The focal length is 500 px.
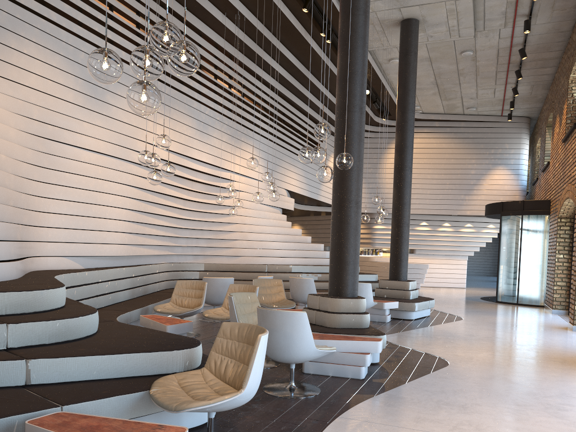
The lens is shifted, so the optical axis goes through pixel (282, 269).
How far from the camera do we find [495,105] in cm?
1600

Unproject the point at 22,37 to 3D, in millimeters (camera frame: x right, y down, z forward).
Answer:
(-2974, -2662, 5684)

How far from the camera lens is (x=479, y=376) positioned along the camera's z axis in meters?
5.24

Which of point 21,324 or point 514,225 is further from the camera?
point 514,225

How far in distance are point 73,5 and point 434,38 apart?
7.69 m

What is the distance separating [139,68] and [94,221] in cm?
484

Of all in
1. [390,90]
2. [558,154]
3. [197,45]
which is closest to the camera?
[197,45]

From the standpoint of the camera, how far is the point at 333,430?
3.52m

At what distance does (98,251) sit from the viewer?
696cm

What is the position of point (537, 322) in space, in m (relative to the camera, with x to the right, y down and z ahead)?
(5.09, 1.04, 9.88)

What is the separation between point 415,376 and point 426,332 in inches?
118

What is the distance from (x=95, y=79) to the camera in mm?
2439

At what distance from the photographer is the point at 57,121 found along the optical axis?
6.19m

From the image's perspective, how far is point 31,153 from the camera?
5795mm

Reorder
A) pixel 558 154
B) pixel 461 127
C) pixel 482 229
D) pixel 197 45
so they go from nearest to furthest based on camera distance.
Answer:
pixel 197 45, pixel 558 154, pixel 461 127, pixel 482 229

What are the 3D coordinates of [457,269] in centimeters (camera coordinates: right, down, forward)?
(691, -2, 1961)

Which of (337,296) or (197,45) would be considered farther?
(197,45)

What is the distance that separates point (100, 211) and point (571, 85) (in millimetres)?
10187

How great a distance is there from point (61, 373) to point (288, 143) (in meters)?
11.3

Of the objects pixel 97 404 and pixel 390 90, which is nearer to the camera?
pixel 97 404

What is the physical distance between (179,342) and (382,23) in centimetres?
910

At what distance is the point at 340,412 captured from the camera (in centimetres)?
394

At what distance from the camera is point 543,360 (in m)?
6.20
